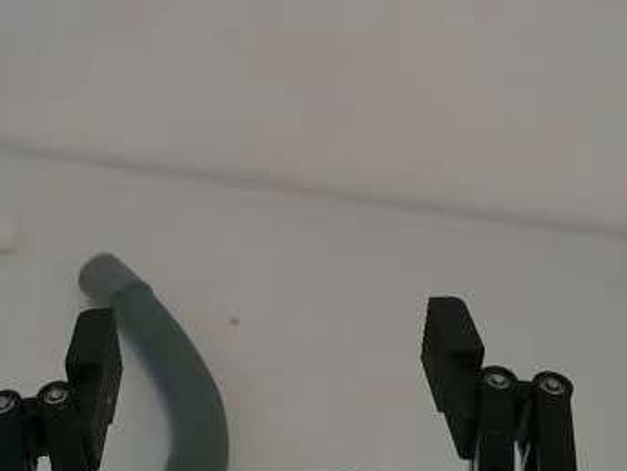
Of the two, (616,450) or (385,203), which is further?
(385,203)

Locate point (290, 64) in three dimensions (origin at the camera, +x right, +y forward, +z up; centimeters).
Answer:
(-1.6, 46.3, 11.0)

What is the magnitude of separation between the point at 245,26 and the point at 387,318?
20.7cm

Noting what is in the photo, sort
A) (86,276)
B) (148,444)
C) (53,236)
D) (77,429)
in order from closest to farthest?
(77,429) < (148,444) < (86,276) < (53,236)

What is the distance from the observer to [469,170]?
466 mm

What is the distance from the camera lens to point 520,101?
0.43 metres

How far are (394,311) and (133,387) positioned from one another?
0.496ft

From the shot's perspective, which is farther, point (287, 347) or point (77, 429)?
point (287, 347)

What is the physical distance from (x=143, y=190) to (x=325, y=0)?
0.599ft

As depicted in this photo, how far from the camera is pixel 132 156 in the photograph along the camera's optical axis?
53.3 cm

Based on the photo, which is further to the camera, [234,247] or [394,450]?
[234,247]

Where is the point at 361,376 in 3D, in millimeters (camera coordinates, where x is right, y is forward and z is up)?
(23, 360, -70)

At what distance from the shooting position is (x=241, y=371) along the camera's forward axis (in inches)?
14.09

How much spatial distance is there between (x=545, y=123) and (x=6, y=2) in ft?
1.23

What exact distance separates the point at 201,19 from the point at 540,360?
0.956 feet

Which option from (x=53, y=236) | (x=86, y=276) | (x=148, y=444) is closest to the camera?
(x=148, y=444)

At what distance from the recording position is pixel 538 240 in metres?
0.46

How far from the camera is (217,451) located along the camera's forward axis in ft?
0.95

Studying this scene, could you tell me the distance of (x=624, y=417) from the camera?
34.0cm

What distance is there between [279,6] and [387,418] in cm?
25.8

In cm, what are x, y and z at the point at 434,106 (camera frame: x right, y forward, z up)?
(7.4, 45.1, 7.9)

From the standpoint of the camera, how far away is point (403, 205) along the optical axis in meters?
0.49

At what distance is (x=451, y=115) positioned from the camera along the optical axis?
45.1 centimetres
